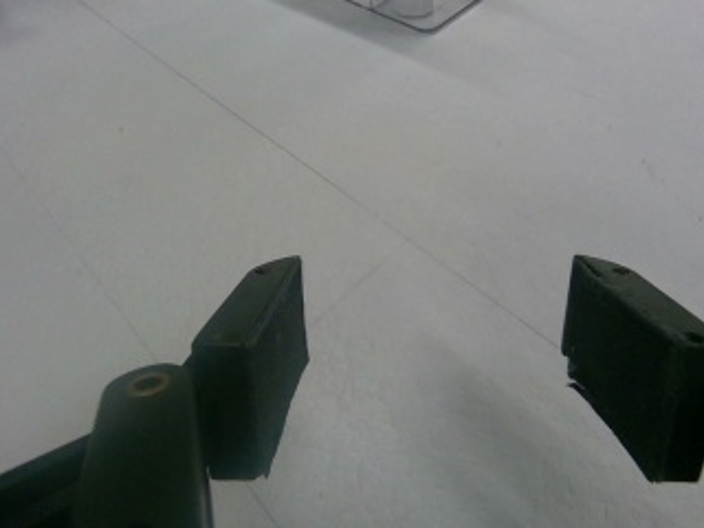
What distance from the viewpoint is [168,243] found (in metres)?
0.199

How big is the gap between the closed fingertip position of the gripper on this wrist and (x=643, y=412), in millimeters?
51

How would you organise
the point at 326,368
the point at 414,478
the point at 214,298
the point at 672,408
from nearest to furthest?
the point at 672,408 → the point at 414,478 → the point at 326,368 → the point at 214,298

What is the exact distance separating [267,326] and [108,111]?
22.9 cm

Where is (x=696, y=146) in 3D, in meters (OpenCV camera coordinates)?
(0.138, -0.047, 0.180)

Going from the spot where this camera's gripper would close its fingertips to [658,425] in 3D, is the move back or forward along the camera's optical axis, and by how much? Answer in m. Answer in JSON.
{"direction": "back", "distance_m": 0.042}

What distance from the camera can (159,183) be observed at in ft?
0.719

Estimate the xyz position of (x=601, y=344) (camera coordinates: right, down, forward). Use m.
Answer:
(0.045, 0.015, 0.083)

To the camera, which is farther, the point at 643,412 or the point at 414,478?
the point at 414,478

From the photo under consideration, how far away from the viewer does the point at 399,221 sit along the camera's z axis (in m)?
0.185

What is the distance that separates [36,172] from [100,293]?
91 millimetres

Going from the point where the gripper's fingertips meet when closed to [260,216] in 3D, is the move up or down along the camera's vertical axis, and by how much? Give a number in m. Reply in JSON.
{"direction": "up", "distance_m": 0.026}

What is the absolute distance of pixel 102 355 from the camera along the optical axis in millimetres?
174

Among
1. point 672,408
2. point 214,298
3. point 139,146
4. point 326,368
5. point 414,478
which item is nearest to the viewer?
point 672,408

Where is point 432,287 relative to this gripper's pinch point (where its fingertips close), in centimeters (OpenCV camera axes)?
(1.0, 0.2, 5.4)

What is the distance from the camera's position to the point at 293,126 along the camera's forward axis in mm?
226

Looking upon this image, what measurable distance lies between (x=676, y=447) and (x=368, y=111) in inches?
7.46

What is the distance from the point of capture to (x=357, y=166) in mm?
205

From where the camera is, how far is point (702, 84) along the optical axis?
198mm

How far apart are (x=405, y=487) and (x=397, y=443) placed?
0.012 m

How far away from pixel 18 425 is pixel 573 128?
23.3 centimetres

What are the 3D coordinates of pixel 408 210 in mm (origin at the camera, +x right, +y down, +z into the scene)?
(22, -21, 187)

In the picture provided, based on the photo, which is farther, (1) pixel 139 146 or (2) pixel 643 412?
(1) pixel 139 146

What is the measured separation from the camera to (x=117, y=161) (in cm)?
23.3

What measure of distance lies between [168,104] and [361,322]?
16.6 centimetres

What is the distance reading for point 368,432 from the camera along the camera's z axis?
0.468 ft
